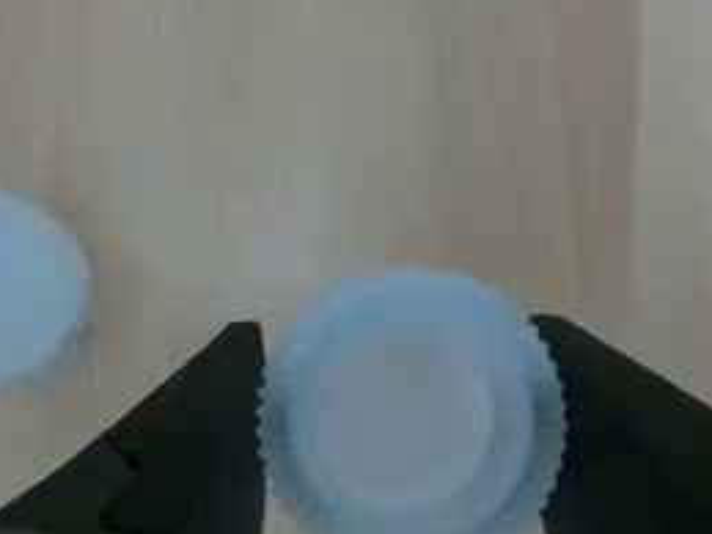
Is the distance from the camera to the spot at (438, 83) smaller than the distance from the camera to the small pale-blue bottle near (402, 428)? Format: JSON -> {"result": false}
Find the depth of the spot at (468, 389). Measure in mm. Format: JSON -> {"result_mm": 91}
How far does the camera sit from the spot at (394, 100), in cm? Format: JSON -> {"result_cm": 16.0}
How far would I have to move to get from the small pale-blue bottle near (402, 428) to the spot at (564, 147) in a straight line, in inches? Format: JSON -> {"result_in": 3.3}
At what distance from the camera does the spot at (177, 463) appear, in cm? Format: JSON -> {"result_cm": 7.0}
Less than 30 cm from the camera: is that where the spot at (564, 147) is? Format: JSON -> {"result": true}
